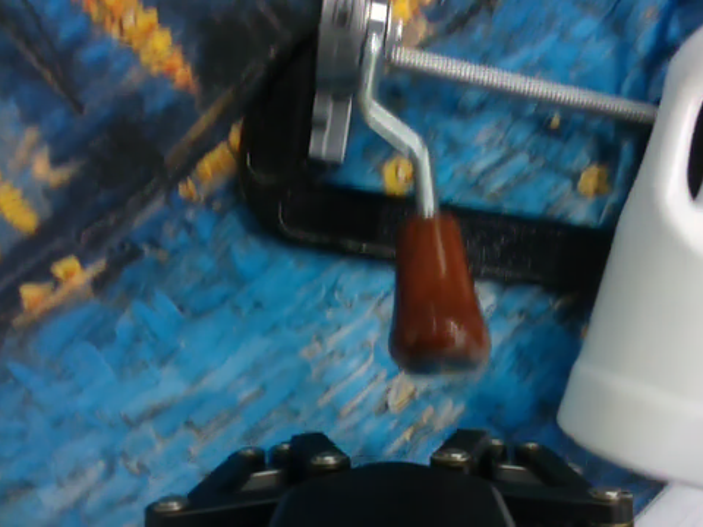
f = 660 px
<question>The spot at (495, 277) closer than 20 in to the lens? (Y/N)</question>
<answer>Y.</answer>
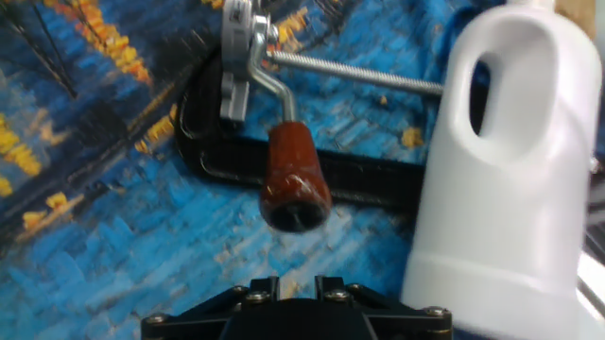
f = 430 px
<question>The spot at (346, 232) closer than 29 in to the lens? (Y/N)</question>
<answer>Y.</answer>
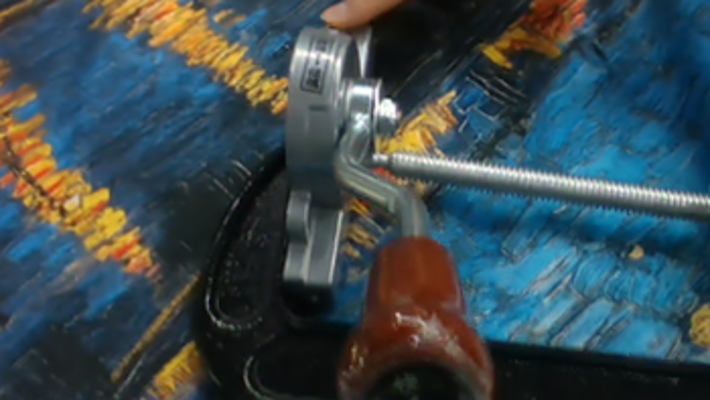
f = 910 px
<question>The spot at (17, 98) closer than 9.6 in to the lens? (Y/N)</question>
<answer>N.</answer>
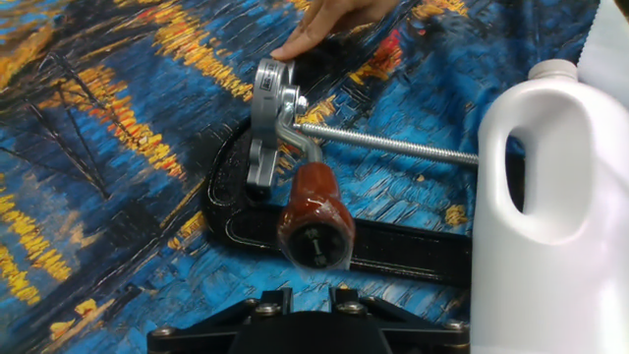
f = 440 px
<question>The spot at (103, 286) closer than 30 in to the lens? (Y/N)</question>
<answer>Y.</answer>
